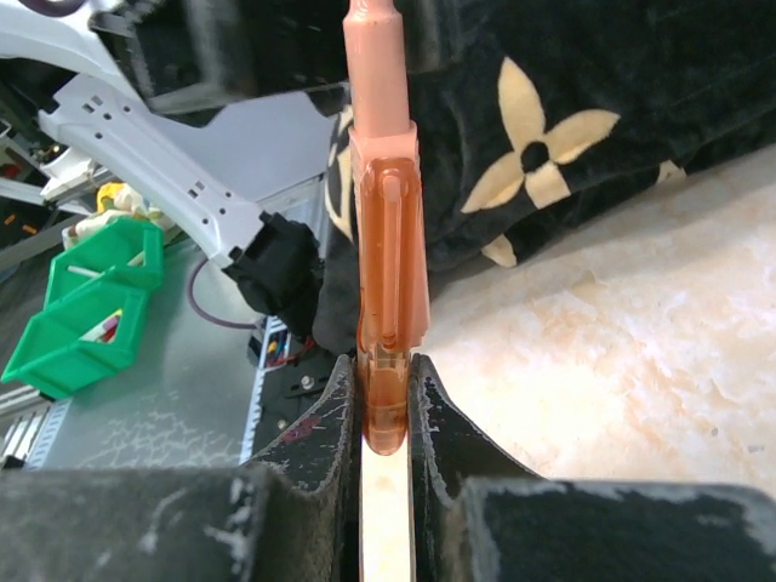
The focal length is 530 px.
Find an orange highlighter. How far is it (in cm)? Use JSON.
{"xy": [382, 133], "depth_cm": 9.6}
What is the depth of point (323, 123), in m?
0.767
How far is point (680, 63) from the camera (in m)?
0.408
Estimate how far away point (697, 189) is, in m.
0.499
